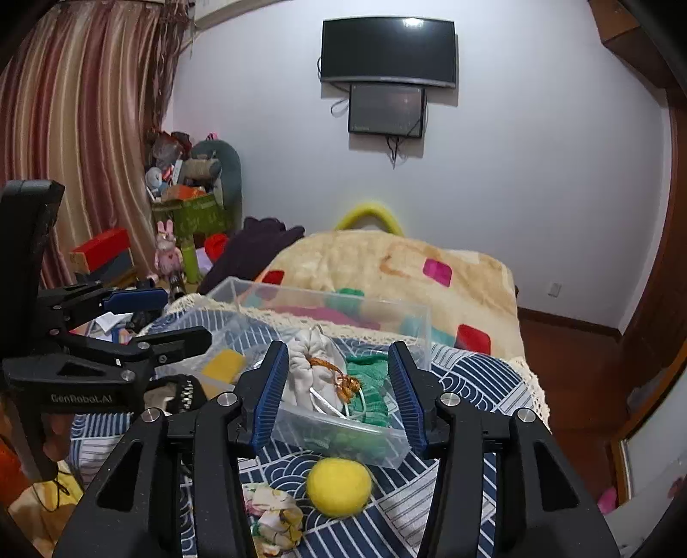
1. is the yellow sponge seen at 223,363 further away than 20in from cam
no
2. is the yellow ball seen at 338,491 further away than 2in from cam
yes
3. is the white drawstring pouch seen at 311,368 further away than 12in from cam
no
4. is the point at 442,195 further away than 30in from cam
yes
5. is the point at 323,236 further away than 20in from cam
yes
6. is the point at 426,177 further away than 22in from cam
yes
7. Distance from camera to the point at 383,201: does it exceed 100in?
no
